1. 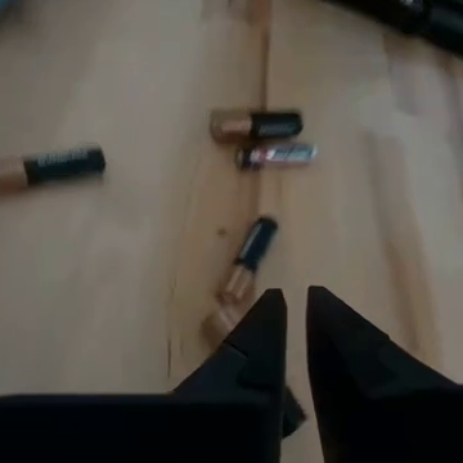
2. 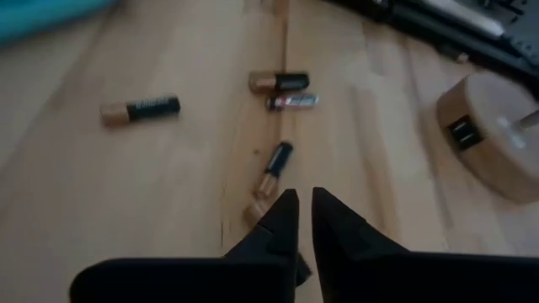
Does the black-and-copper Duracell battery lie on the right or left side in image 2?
left
